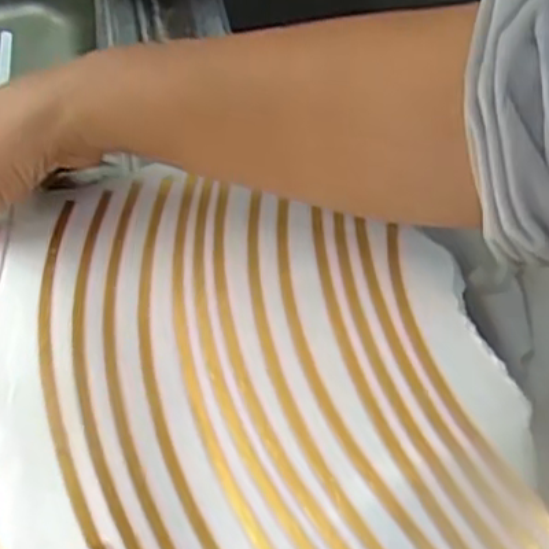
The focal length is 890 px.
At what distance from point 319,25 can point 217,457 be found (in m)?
0.178

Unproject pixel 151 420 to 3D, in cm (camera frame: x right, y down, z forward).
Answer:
(-5.0, 5.9, 36.0)

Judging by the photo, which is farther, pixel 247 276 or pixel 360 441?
pixel 247 276

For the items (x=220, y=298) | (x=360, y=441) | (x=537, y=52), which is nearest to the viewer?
(x=537, y=52)

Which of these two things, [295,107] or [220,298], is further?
[220,298]

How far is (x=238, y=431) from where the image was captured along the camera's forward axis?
35.6 cm

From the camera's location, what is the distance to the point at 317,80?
354 millimetres

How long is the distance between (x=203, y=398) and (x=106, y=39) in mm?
328

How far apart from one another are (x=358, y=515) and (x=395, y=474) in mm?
20

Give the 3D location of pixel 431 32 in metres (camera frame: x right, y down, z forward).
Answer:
(0.061, -0.094, 0.345)

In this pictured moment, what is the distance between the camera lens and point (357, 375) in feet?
1.204

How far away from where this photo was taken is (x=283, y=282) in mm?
407

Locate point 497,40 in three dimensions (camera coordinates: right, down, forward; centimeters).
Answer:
(7.5, -7.9, 30.2)

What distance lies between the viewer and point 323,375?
37.1 centimetres

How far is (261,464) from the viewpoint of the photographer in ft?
1.130

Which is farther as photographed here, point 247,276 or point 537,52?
point 247,276

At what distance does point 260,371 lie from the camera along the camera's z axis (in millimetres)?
376

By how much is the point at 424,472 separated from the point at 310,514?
4.4cm

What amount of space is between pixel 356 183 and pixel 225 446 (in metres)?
0.119

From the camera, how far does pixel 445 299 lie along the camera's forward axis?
386 mm

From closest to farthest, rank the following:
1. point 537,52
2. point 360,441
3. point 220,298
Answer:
point 537,52
point 360,441
point 220,298

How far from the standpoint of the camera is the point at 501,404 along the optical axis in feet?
1.145

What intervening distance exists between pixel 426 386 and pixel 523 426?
0.039 m
